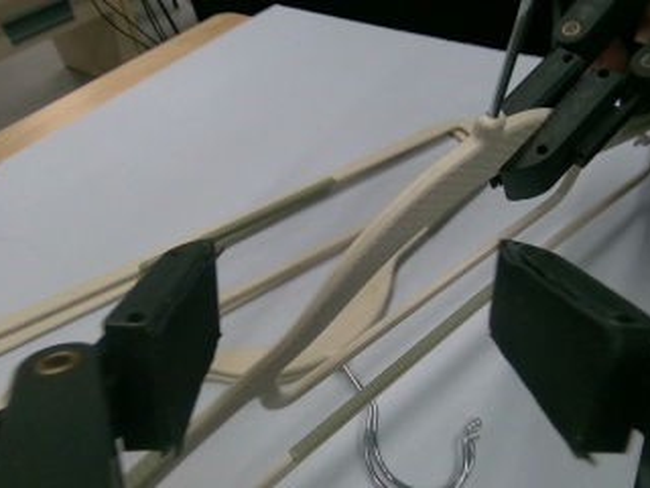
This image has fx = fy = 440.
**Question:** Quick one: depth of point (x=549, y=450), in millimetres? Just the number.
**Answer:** 206

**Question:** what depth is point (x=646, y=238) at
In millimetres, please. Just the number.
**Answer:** 286

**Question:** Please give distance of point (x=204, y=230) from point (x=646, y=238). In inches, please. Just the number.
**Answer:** 11.5

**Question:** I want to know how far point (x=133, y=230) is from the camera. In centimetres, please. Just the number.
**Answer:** 31.6

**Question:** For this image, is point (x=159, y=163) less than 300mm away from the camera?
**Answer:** no

